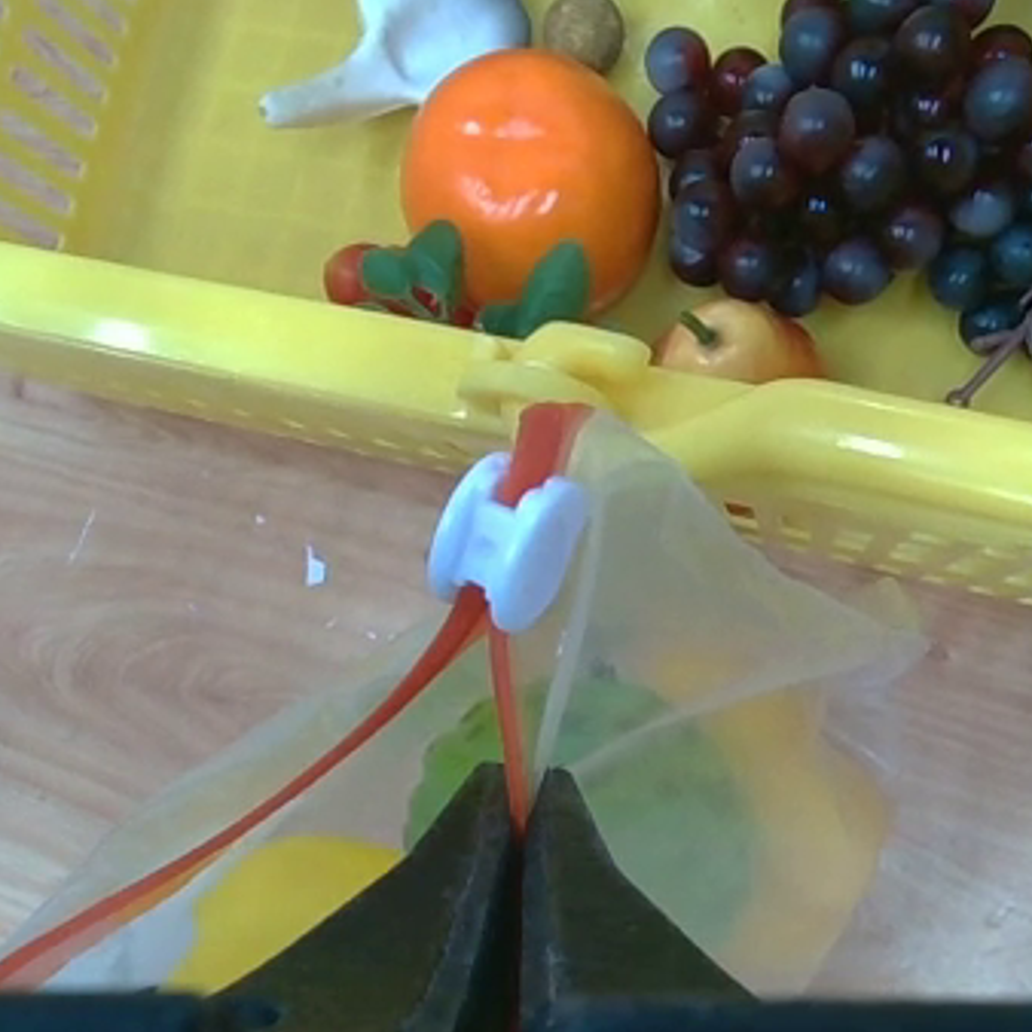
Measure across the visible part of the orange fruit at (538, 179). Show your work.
Actual size ≈ 7.9 cm
Edge pixels: (405, 168), (658, 189)
Apparent size = √((658 - 405)² + (189 - 168)²) = 254 px
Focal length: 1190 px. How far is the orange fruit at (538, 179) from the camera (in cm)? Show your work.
Distance from the camera = focal length · actual size / apparent size = 1190 · 7.9 / 254 = 37.0 cm
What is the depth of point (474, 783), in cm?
13.8
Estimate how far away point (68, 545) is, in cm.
44.1
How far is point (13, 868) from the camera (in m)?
0.430
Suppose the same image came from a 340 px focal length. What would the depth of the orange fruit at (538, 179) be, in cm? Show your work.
Distance from the camera = focal length · actual size / apparent size = 340 · 7.9 / 254 = 10.6 cm
